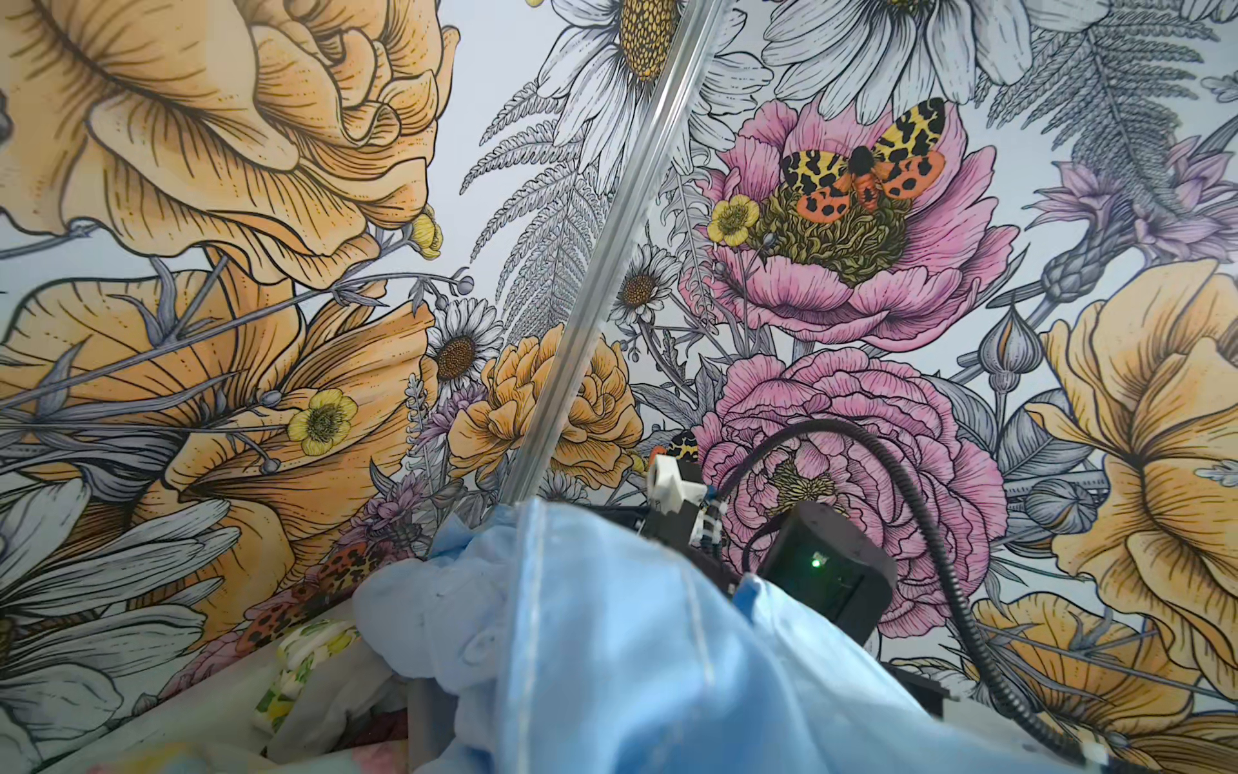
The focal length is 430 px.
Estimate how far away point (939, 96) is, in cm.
43.6
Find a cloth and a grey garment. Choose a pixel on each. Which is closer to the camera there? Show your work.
Cloth: pixel (603, 667), depth ≈ 7.1 cm
Grey garment: pixel (354, 681), depth ≈ 35.5 cm
Compare the depths: 7.1 < 35.5
Closer to the camera: cloth
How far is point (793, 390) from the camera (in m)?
0.534
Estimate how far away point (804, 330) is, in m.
0.521
